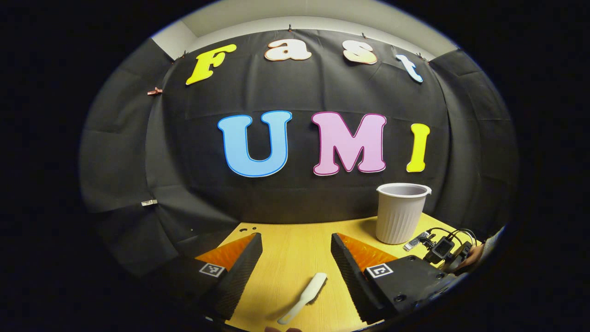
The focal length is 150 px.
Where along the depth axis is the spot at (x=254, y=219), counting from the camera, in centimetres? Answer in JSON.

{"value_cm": 66.0}

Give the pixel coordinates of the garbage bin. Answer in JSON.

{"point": [399, 213]}

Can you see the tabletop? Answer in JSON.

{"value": true}

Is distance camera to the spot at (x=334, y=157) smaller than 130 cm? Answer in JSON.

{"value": true}

